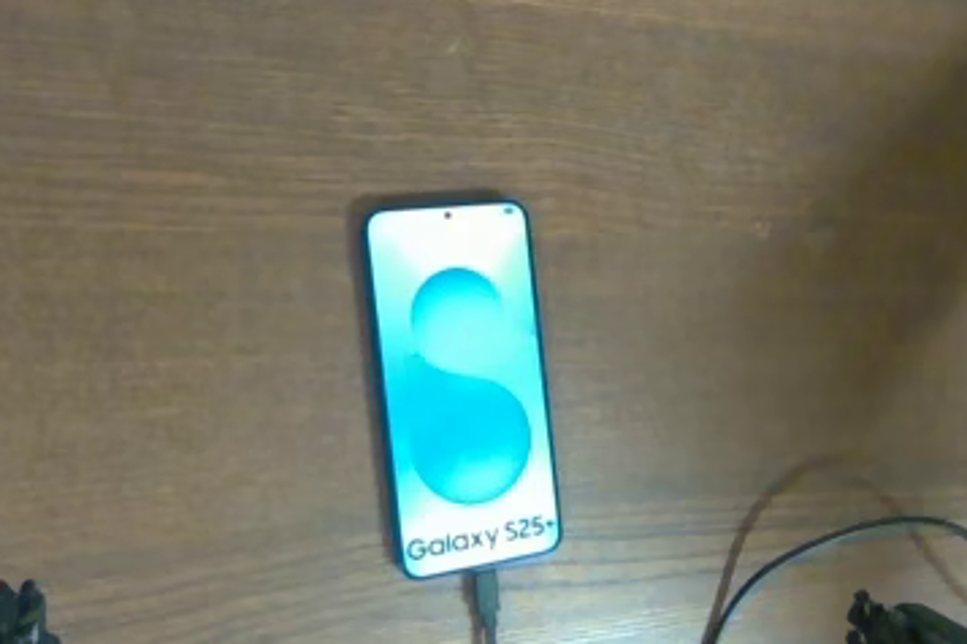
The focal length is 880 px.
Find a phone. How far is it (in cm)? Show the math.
Pixel: (453, 299)
Endpoints: (443, 206), (481, 566)
Span in the image = sqrt((481 - 443)^2 + (566 - 206)^2) = 362 px
Physical span: about 15.7 cm
Depth = focal length * physical span / span in the image = 880 * 15.7 / 362 = 38.2 cm
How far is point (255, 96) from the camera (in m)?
0.364
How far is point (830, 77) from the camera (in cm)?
47.3
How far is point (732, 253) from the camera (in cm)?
44.6
